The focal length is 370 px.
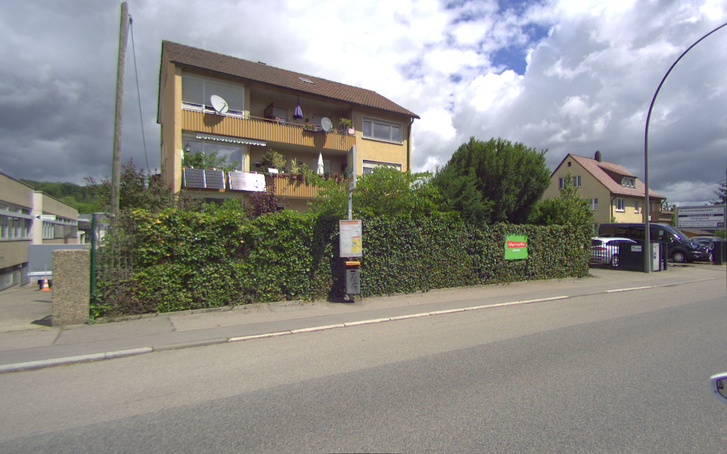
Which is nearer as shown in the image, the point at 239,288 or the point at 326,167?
the point at 239,288

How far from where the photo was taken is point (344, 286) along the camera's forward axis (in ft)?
28.0

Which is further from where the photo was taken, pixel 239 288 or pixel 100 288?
pixel 239 288

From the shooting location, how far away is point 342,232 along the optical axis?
8.74 meters

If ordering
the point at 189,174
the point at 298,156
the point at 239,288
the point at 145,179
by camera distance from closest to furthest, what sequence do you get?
the point at 239,288 < the point at 145,179 < the point at 189,174 < the point at 298,156

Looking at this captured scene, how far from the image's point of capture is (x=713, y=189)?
1446 inches

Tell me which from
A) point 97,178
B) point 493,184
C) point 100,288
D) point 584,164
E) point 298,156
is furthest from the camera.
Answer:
point 584,164

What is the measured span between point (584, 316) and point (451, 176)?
5.68 metres

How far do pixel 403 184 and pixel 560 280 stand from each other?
708 cm

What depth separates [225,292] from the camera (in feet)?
25.0

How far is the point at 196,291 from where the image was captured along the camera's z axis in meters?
7.35

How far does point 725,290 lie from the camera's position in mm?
10883

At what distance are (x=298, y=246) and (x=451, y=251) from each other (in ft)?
15.3

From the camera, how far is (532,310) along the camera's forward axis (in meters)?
7.96

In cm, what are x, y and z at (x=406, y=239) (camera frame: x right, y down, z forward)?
(107, 25, 994)

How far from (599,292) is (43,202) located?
34.6m

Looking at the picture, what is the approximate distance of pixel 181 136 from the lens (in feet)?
58.5

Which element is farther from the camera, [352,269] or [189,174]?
[189,174]

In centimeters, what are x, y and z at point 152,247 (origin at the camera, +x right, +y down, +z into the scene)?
(-398, 32, 692)

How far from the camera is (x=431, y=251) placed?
1038 centimetres

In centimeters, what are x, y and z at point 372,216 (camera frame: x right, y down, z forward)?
(16, -32, 954)

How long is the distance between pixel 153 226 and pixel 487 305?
7.19 metres

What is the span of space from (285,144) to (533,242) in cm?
1412
